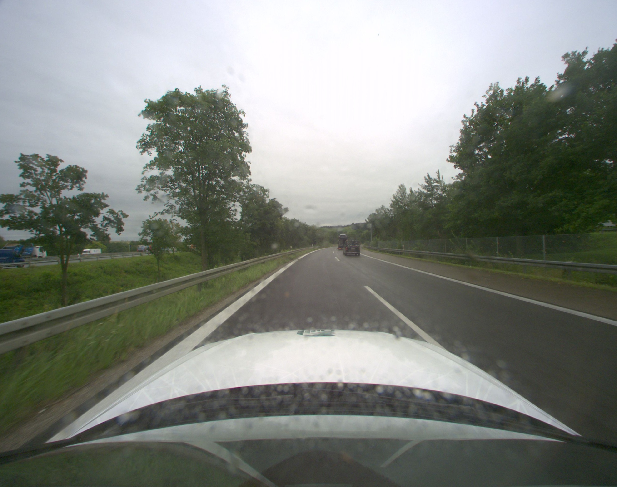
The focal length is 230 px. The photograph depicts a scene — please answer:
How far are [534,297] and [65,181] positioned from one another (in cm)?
3088

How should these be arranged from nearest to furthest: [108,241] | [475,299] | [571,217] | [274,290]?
1. [475,299]
2. [274,290]
3. [571,217]
4. [108,241]

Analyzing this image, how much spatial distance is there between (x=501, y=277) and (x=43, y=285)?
36544 millimetres

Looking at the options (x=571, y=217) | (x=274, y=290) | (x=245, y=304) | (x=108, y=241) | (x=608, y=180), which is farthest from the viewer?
(x=108, y=241)

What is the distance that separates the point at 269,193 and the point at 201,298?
12.7 metres

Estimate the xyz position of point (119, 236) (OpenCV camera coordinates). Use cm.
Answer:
(-1833, -58, 2190)

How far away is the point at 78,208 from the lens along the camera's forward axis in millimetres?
19085

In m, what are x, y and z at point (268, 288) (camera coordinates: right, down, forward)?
(-1.52, 1.58, 7.94)

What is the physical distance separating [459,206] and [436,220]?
9.18m

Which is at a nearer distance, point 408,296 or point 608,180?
point 408,296

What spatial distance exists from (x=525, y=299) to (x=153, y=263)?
5176cm

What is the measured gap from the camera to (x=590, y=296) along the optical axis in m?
6.68

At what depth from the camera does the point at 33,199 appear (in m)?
18.3

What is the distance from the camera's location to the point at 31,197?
61.5 ft

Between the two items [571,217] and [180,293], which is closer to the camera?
[180,293]

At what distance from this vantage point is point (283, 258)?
20.1 metres

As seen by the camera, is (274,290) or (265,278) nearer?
(274,290)

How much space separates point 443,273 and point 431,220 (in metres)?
18.5

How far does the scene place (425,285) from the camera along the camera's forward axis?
8459mm

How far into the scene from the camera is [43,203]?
17818mm

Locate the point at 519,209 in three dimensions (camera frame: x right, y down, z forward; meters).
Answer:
(14.76, -2.30, 16.49)

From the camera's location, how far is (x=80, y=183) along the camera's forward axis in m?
20.2

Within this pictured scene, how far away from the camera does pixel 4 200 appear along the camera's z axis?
1756 cm
